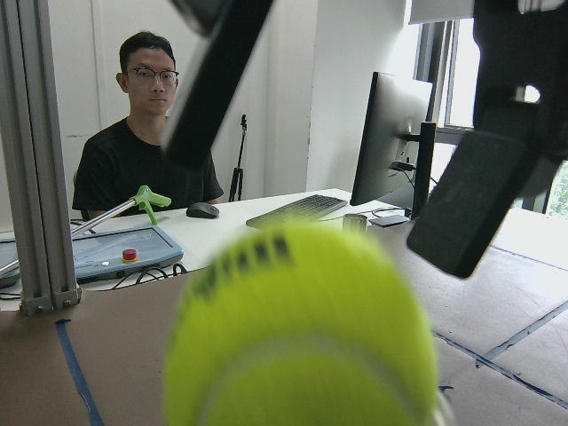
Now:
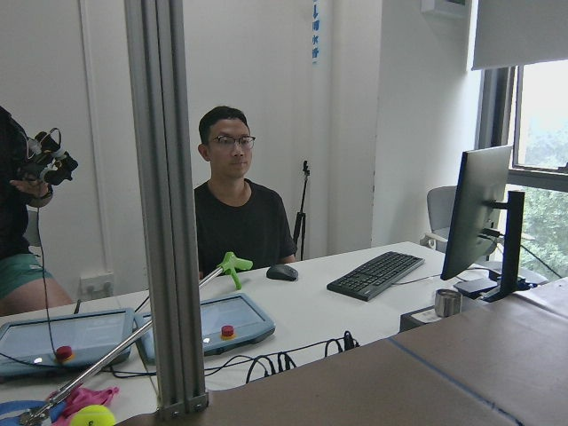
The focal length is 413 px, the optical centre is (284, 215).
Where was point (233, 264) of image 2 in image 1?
[148, 197]
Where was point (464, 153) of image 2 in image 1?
[375, 75]
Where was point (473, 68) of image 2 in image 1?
[410, 22]
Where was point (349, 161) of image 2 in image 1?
[285, 113]
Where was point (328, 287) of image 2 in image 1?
[247, 223]
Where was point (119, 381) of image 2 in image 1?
[4, 302]
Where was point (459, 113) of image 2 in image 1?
[395, 69]
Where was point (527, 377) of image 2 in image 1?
[413, 279]
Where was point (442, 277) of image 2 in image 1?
[351, 203]
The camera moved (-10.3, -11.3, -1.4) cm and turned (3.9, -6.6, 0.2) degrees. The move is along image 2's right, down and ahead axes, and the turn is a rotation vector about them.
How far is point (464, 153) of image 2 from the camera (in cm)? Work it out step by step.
In image 1: (375, 75)
Lens distortion: small
Without the rotation = (375, 75) rotated by (-3.9, 6.6, -0.2) degrees = (423, 101)
Shift in y = 101 - 153 = -52 px
Pixels from centre = 101 - 215 = -114 px
Depth = (focal length · move down - pixels from centre · move ahead) / shift = (413 · (-11.3) - (-114) · (-1.4)) / (-52) = (-4666.9 - 159.6) / (-52) = -4826.5 / (-52) = 92.8 cm
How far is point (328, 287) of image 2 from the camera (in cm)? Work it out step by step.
In image 1: (247, 223)
Lens distortion: small
Without the rotation = (247, 223) rotated by (-3.9, 6.6, -0.2) degrees = (295, 251)
Shift in y = 251 - 287 = -36 px
Pixels from centre = 251 - 215 = 36 px
Depth = (focal length · move down - pixels from centre · move ahead) / shift = (413 · (-11.3) - 36 · (-1.4)) / (-36) = (-4666.9 - (-50.4)) / (-36) = -4616.5 / (-36) = 128.2 cm
